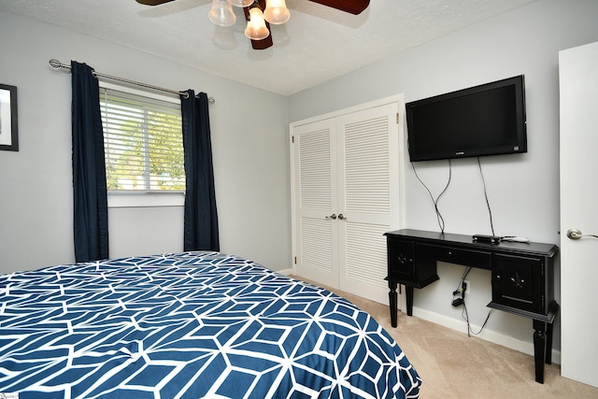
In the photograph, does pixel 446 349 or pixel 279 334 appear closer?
pixel 279 334

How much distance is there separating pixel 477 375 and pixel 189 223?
108 inches

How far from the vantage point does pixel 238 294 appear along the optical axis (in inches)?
51.6

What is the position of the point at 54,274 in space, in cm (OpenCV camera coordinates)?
(-138, 42, 163)

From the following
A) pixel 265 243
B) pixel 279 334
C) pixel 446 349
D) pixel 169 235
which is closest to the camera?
pixel 279 334

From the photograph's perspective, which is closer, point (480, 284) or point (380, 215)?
point (480, 284)

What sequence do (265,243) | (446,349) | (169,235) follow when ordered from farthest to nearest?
(265,243) > (169,235) > (446,349)

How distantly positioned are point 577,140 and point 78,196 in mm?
3598

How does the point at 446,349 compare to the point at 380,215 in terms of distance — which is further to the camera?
the point at 380,215

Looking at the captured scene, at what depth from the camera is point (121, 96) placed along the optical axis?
2.69 m

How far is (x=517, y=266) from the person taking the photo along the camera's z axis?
1894 mm

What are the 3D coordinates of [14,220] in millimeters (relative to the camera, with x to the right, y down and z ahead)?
(-2159, 156, 2191)

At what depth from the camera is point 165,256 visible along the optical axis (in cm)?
210

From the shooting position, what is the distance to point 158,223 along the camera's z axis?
292 cm

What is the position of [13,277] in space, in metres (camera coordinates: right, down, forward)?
(-1.54, 0.42, 1.56)

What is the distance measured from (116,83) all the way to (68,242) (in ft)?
4.80

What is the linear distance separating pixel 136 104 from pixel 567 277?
3681 millimetres

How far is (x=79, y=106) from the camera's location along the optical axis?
2.39 m

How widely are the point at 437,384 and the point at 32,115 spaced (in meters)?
3.50

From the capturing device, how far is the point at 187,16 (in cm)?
223

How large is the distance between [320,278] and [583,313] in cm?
250

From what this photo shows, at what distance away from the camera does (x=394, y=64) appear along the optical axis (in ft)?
9.58

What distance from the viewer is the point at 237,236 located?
359cm
